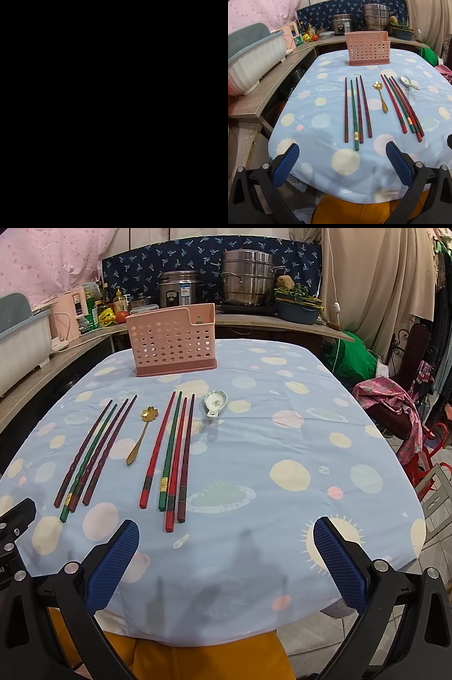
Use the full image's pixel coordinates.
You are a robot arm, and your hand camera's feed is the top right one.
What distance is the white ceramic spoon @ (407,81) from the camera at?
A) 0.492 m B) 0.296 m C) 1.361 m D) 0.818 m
B) 0.296 m
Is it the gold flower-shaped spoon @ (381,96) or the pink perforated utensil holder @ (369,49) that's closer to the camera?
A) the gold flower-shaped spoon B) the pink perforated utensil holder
A) the gold flower-shaped spoon
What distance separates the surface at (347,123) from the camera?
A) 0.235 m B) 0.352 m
A) 0.235 m
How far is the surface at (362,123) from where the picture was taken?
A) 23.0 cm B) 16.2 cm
A) 23.0 cm
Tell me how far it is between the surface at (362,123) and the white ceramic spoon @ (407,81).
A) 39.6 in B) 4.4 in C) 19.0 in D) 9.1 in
D) 9.1 in
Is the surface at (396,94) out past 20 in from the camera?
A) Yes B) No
B) No
